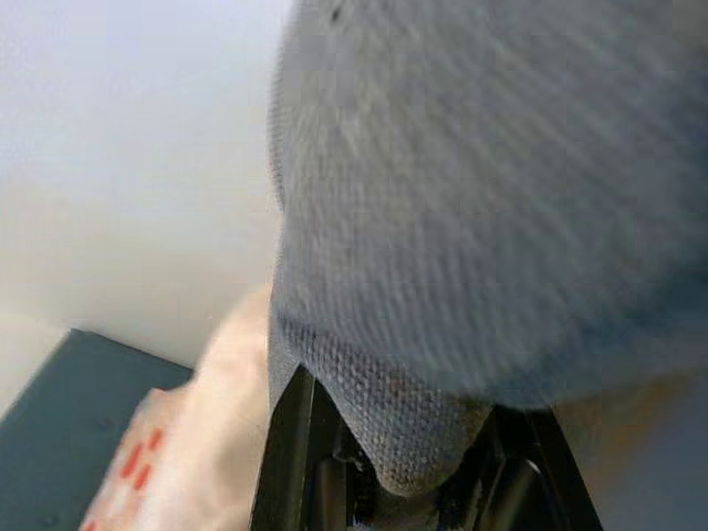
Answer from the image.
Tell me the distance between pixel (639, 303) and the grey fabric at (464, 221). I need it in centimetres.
2.6 centimetres
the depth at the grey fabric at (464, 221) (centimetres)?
5.9 centimetres
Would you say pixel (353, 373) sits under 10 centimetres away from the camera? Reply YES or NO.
YES
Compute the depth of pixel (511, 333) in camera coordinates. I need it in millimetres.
61 millimetres
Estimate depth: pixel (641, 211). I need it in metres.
0.056 metres
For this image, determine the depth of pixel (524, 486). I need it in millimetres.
66 millimetres
